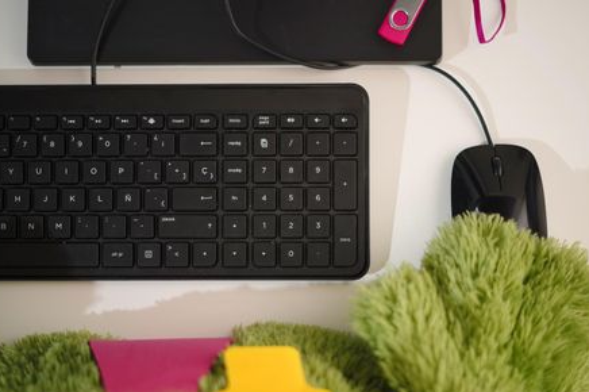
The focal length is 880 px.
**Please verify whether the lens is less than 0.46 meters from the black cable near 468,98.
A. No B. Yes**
A. No

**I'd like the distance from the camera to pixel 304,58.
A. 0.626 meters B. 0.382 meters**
A. 0.626 meters

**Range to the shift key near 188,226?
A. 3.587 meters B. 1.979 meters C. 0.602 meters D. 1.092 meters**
C. 0.602 meters

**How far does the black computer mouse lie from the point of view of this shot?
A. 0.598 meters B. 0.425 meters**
A. 0.598 meters

